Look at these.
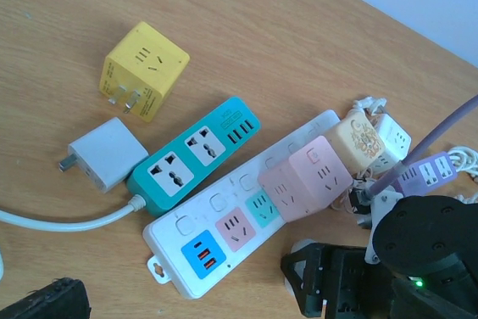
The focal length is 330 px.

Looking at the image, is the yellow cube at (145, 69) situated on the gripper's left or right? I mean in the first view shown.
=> left
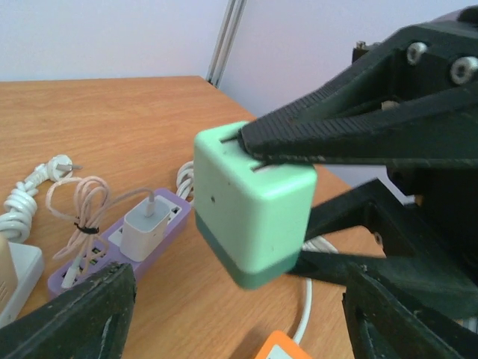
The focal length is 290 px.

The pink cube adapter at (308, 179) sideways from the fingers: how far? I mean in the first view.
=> 7 cm right
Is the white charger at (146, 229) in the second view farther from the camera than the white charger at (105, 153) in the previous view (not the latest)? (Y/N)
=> N
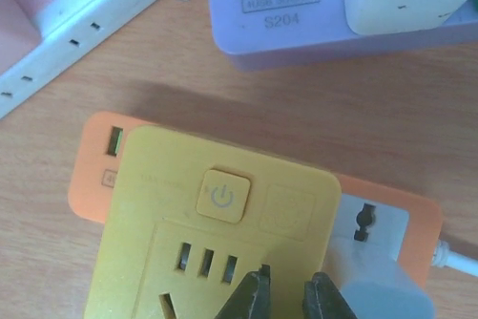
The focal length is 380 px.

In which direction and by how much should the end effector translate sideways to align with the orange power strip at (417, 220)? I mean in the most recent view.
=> 5 cm right
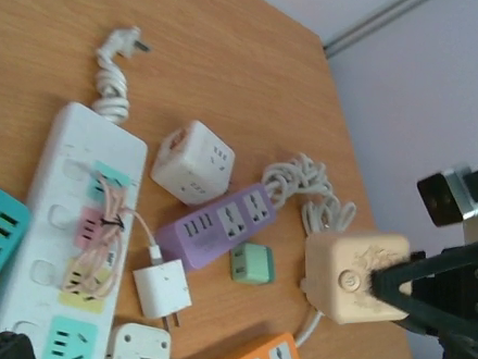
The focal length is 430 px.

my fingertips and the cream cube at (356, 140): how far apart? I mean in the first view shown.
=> about 31 cm
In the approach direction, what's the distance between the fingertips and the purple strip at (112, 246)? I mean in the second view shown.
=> about 14 cm
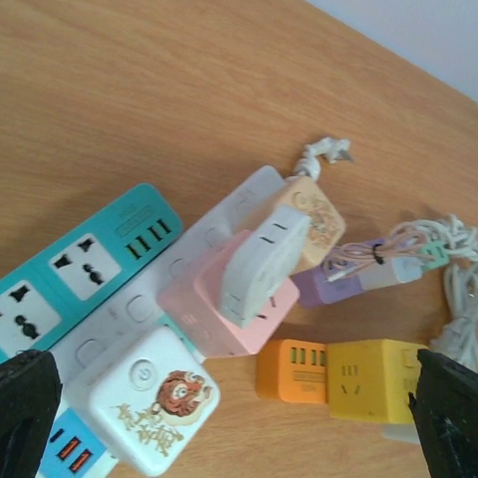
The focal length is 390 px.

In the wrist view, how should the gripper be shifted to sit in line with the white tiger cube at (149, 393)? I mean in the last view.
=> 4 cm left, 8 cm down
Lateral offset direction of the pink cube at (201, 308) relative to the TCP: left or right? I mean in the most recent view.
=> left
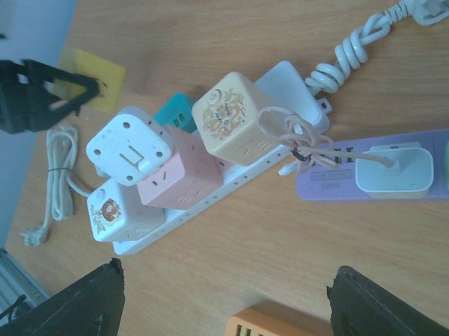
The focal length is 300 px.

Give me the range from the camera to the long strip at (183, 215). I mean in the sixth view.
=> about 33 cm
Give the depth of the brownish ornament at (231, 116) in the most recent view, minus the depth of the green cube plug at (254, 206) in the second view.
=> 16 cm
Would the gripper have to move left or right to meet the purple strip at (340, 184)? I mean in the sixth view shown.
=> right
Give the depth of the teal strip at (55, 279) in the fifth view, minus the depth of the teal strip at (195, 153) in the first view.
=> -9 cm
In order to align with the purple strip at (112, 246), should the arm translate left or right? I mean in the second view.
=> left
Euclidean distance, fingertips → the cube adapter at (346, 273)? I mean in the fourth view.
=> about 18 cm
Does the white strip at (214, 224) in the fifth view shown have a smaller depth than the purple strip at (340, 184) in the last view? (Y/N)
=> N
